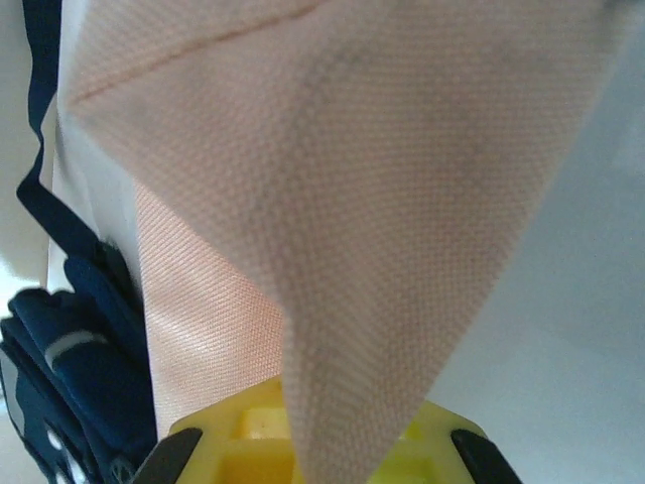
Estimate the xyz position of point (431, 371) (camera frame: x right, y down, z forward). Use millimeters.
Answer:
(19, 22, 67)

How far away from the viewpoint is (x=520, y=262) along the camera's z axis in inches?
3.74

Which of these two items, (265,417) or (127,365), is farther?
(127,365)

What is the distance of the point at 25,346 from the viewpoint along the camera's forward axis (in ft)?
0.882

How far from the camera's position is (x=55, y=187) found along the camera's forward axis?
330 millimetres

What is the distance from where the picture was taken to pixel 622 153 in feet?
0.250

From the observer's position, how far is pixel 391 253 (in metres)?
0.065

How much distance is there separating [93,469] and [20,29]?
288mm

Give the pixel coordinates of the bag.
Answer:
(60, 404)

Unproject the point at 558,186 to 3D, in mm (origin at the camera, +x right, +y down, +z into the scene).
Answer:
(52, -12, 85)

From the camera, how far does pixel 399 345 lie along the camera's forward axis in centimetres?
6.5

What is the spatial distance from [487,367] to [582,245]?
0.140 feet

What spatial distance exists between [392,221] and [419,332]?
0.76 inches

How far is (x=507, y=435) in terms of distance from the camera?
0.362 ft

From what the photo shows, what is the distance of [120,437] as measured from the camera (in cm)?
21.0

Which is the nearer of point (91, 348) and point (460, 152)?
point (460, 152)

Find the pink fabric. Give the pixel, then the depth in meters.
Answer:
(333,202), 0.058 meters

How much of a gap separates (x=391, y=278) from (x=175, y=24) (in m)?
0.054
